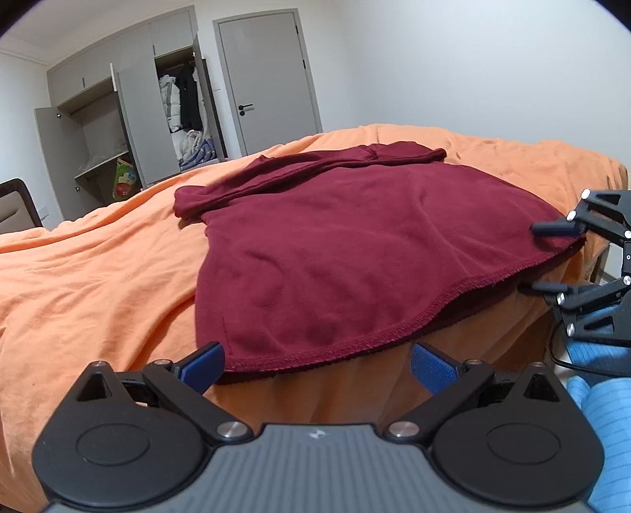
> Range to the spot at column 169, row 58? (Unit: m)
2.07 meters
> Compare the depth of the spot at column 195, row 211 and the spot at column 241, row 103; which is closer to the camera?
the spot at column 195, row 211
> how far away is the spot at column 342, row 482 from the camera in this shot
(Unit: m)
0.05 meters
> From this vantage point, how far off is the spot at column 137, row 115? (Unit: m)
2.15 meters
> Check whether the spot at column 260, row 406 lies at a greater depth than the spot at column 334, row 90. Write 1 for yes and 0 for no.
0
